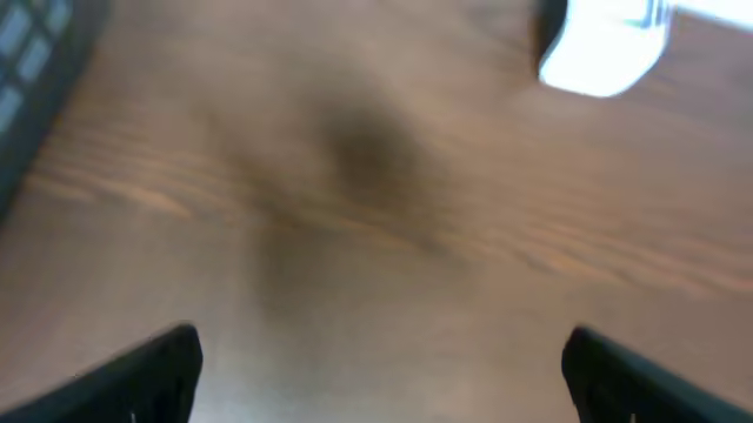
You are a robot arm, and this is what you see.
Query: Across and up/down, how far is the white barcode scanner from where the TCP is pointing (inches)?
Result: The move is 7.6 inches to the right and 2.6 inches up.
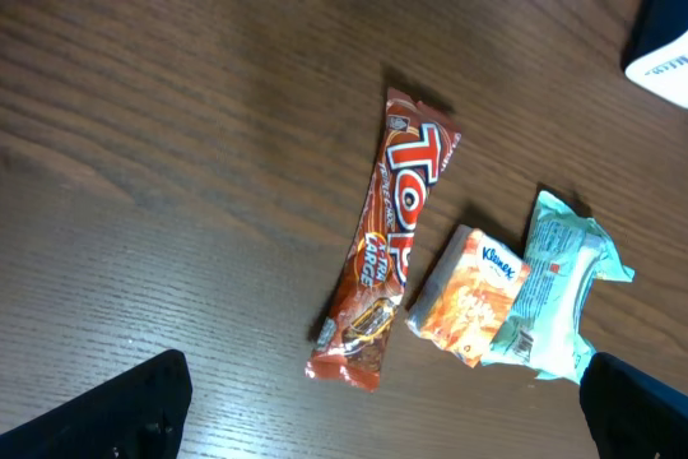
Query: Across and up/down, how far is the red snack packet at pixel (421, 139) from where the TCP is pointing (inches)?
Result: The move is 0.8 inches to the right and 0.7 inches up.
